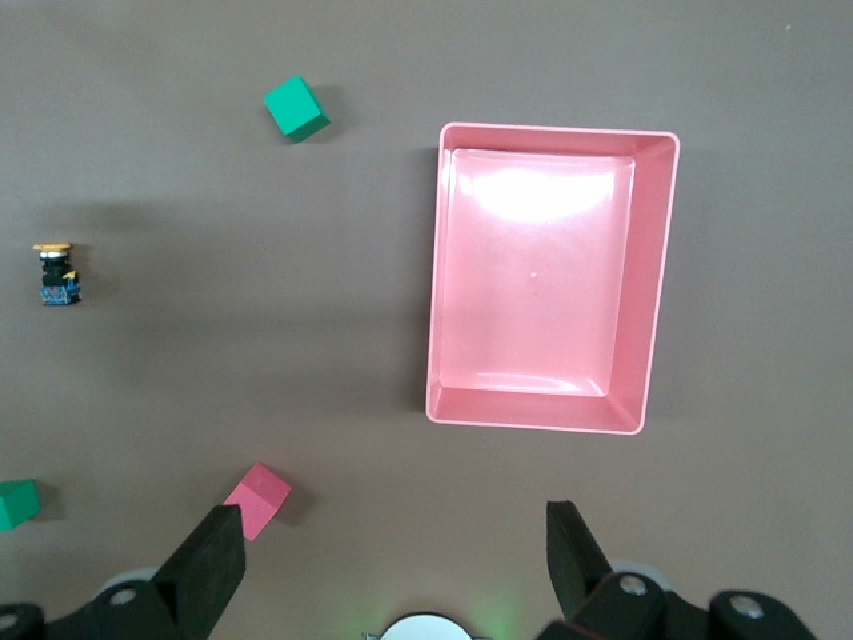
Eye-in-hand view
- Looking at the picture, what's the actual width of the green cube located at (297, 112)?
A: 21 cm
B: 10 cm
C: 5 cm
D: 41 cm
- C: 5 cm
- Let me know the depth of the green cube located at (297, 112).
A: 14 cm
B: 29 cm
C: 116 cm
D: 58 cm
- D: 58 cm
